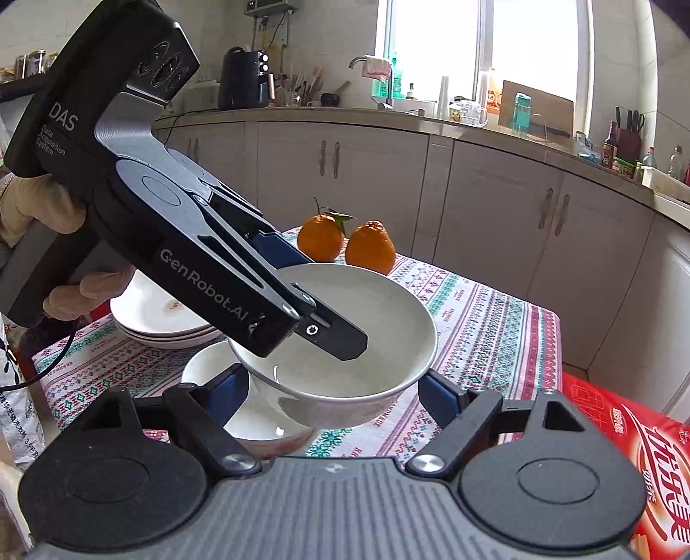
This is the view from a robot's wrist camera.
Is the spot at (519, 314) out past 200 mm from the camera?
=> Yes.
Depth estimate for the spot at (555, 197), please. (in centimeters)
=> Approx. 82.0 cm.
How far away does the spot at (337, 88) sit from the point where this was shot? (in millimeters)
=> Approx. 1458 mm.
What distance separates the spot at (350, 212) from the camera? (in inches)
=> Approx. 48.5 in.
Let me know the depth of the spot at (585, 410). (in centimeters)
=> Approx. 29.5 cm.
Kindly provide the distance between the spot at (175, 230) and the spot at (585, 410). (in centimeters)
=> Approx. 45.3 cm.
